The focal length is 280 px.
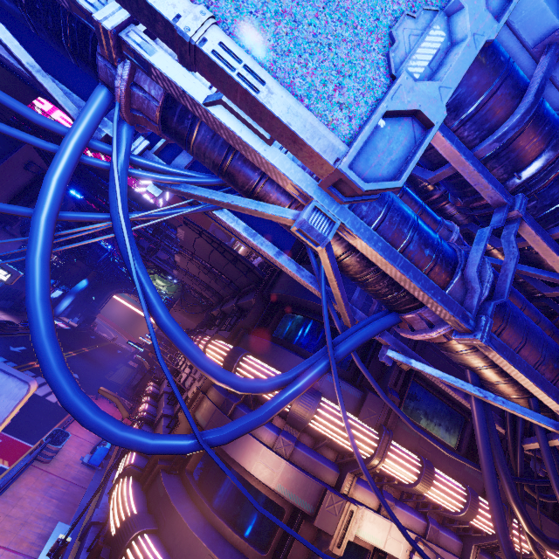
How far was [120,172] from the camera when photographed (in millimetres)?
3377

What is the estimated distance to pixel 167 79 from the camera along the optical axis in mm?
2561

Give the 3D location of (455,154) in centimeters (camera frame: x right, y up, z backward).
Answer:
(250, 178, -397)

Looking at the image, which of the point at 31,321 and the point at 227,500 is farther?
the point at 227,500

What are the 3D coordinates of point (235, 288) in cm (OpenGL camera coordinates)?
(-258, -54, -1634)

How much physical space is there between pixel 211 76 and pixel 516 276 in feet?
26.8

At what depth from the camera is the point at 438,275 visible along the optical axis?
3842mm

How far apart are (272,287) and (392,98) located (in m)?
8.53

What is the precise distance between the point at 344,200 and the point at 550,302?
24.9 feet

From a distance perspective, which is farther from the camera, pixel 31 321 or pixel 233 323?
pixel 233 323

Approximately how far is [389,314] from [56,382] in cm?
424

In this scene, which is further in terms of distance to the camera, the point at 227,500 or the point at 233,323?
the point at 233,323

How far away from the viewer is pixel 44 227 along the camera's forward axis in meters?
2.84

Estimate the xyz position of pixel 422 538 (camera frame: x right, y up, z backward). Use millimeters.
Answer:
(3886, -7047, -7605)

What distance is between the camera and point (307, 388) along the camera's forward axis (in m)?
3.62

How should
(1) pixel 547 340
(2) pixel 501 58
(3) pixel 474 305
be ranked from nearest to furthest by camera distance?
(3) pixel 474 305 < (2) pixel 501 58 < (1) pixel 547 340

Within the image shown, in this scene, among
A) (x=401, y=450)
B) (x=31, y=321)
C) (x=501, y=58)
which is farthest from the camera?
(x=401, y=450)

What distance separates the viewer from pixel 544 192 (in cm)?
436

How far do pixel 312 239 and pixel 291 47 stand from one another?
63.8 inches

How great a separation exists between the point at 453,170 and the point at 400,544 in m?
9.13

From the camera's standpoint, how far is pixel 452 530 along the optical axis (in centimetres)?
851

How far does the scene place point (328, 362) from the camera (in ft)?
12.4

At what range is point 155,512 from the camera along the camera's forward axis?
23.9 feet
